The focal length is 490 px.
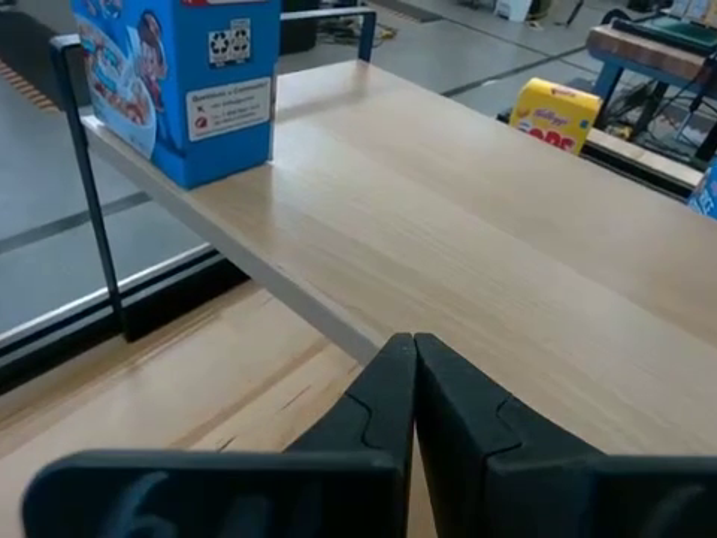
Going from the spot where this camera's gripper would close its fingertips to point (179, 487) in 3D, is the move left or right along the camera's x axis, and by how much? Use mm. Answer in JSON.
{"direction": "left", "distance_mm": 27}

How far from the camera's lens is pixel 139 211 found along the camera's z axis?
183.0 centimetres

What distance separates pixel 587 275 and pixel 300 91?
0.187m

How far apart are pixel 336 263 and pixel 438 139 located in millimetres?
124

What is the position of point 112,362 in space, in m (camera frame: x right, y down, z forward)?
(-0.149, 0.057, 0.296)

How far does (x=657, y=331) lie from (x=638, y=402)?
39 mm

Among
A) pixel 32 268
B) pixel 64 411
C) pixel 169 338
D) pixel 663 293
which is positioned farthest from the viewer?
pixel 32 268

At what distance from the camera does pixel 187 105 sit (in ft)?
0.550

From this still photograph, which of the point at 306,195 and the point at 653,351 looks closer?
the point at 653,351

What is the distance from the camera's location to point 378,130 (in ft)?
0.842

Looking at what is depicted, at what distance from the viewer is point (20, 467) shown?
0.794ft

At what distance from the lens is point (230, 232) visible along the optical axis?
17.3 cm

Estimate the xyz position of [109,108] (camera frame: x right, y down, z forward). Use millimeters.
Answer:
(-104, -67, 205)

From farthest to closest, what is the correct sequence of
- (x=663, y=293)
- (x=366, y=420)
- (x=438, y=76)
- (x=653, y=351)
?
(x=438, y=76) → (x=663, y=293) → (x=653, y=351) → (x=366, y=420)

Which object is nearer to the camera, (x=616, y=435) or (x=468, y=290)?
(x=616, y=435)

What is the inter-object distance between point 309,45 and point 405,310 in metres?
3.665

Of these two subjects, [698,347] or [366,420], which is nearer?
[366,420]

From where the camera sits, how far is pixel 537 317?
0.162 meters

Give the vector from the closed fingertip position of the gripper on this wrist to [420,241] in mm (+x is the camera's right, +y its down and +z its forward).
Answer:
(10, -31, 77)

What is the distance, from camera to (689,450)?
0.129m

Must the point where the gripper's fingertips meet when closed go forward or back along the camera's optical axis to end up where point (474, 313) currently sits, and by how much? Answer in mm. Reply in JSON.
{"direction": "forward", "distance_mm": 50}

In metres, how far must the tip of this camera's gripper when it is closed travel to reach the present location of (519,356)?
0.053

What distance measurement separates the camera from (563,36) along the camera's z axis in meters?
4.797

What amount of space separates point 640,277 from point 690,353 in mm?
39

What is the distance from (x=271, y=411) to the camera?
0.286 metres

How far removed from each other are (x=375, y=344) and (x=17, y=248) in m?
1.803

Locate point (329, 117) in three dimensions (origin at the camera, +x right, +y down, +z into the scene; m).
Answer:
(-0.015, -0.081, 0.259)
